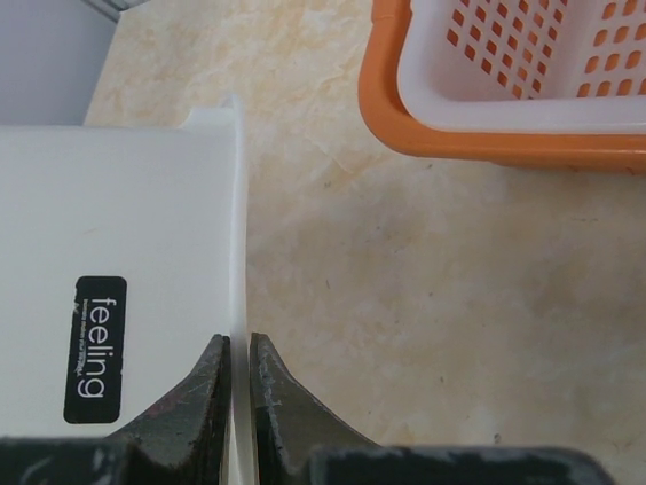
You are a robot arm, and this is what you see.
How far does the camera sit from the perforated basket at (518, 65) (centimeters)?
26.4 centimeters

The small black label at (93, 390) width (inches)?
0.6 inches

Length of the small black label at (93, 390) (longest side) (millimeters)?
46 millimeters

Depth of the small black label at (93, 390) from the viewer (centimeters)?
14.9 centimeters

